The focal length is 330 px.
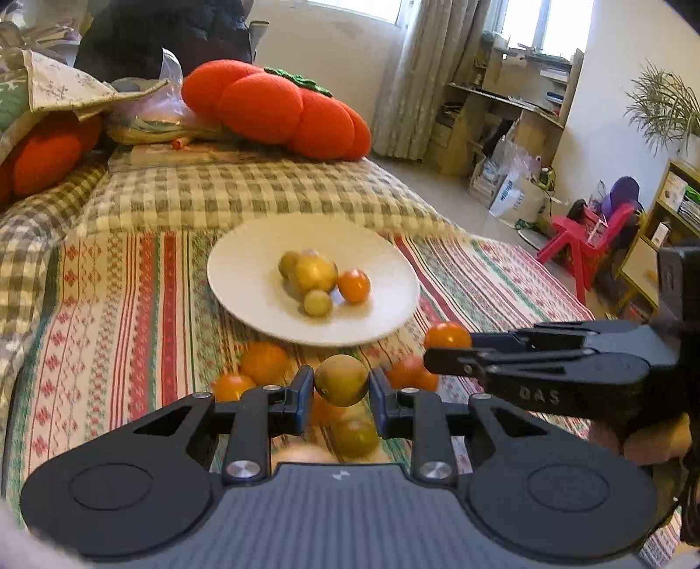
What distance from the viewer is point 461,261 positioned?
1.606 ft

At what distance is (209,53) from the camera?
0.729 metres

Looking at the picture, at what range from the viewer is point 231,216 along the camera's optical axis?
1.226 feet

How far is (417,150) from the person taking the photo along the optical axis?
2.252 m

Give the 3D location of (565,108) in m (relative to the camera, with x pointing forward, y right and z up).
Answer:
(1.398, 1.403, 1.187)

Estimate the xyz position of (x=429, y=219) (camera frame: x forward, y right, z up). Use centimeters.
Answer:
(50.3, 14.5, 12.9)

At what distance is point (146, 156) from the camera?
1.355 ft

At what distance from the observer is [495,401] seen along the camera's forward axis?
0.087 m

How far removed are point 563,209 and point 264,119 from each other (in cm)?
172.4

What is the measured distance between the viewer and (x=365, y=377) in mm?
148

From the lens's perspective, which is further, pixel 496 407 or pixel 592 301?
pixel 592 301

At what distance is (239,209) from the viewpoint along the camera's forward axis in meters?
0.379

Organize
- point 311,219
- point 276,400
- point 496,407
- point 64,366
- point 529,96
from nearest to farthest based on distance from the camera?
1. point 496,407
2. point 276,400
3. point 64,366
4. point 311,219
5. point 529,96

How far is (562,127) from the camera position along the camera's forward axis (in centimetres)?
145.5

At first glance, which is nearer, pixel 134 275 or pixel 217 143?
pixel 134 275

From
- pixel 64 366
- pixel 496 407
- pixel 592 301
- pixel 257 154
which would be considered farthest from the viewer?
pixel 592 301

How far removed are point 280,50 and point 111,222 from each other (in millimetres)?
2074

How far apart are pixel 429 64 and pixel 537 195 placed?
1192mm

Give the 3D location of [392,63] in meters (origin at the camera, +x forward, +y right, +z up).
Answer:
(1.853, 0.372, 1.673)

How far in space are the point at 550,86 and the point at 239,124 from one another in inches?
87.10

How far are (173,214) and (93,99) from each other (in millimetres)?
271

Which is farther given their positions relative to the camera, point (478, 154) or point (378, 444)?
point (478, 154)

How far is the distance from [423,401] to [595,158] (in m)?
2.008
